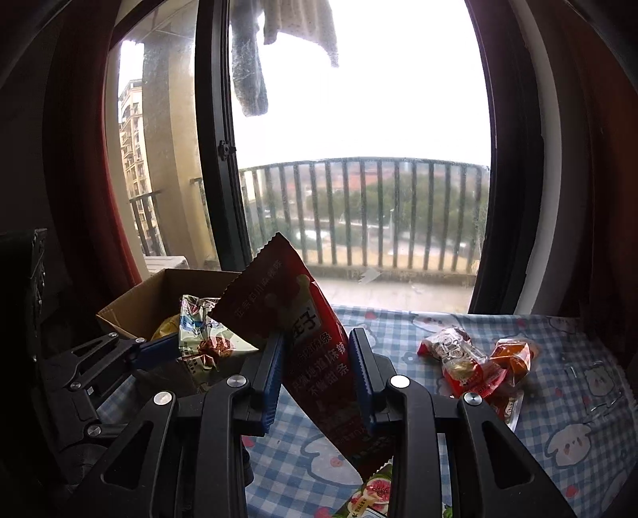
In this photo, of point (298,170) and the green packet located at (203,334), the more distant one is point (298,170).
Between the box located at (160,295) and the tall red snack packet located at (303,330), the one closer to the camera is the tall red snack packet.
Point (507,187) lies at roughly 17 in from the camera.
The distance between the camera and point (123,218) comes out to 38 in.
Looking through the camera, point (317,418) is about 4 in away.
